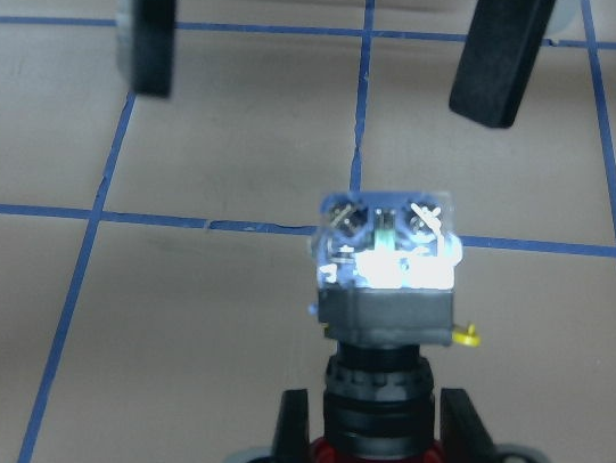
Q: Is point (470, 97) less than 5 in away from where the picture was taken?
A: No
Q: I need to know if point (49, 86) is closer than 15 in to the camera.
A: No
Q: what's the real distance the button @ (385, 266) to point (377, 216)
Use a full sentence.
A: In the real scene, the button @ (385, 266) and point (377, 216) are separated by 0.5 in, point to point.
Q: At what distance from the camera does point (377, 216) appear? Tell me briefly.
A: The camera sees point (377, 216) at a depth of 5.1 in.
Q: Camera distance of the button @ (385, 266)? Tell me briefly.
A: From the lens, the button @ (385, 266) is about 5.1 in away.
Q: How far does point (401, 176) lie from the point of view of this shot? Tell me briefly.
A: Point (401, 176) sits 19.7 in from the camera.
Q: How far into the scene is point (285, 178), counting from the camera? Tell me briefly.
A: The camera sees point (285, 178) at a depth of 20.0 in.
